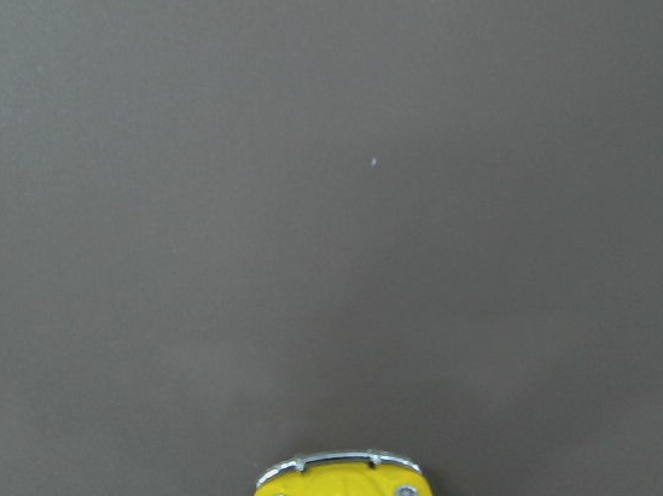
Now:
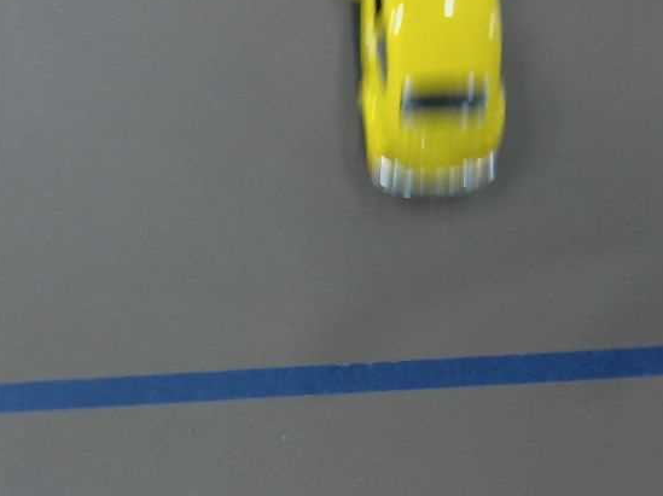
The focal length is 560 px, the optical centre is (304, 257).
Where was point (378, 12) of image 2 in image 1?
moved
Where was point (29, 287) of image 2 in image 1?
out of view
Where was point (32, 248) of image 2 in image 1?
out of view
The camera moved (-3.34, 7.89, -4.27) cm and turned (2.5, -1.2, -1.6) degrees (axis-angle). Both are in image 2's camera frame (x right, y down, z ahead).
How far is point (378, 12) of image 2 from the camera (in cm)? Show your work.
Match in image 1: it moved, so can't triangulate
Estimated depth ≈ 19.6 cm
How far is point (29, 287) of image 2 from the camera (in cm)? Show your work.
Match in image 1: out of view, so can't triangulate
Estimated depth ≈ 20.1 cm
